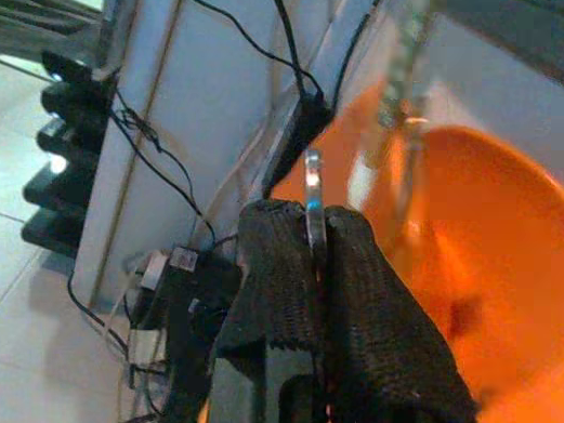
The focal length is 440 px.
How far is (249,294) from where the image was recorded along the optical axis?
0.069 metres

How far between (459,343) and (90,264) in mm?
641

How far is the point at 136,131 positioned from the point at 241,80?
0.147 metres

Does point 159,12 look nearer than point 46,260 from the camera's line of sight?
Yes

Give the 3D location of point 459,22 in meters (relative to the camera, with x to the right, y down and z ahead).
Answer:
(0.114, -0.122, 0.277)

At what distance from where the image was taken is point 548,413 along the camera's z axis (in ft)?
0.404

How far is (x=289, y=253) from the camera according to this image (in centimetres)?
7.7

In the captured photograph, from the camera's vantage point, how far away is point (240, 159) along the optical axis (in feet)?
1.836

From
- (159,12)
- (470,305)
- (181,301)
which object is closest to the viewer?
(470,305)

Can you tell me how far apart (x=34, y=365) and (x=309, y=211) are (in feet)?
2.344

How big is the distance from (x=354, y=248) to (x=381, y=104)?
0.245 feet

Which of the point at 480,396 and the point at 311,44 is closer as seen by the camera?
the point at 480,396

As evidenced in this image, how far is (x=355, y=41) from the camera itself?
462 millimetres

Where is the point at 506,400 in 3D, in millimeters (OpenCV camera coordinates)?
(72, 61, 139)

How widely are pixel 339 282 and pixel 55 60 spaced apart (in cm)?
59.0

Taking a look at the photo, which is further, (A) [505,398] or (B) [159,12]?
(B) [159,12]

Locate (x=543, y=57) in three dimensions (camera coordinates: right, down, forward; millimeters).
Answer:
(112, -65, 183)

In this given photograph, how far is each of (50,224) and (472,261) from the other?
72.2 cm

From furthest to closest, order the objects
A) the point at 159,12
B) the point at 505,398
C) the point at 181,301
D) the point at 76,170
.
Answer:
the point at 76,170 > the point at 181,301 > the point at 159,12 > the point at 505,398

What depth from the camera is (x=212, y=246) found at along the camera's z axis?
63.6 cm

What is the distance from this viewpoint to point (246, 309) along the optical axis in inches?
2.61

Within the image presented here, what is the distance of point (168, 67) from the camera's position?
1.611ft

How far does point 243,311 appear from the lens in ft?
0.219
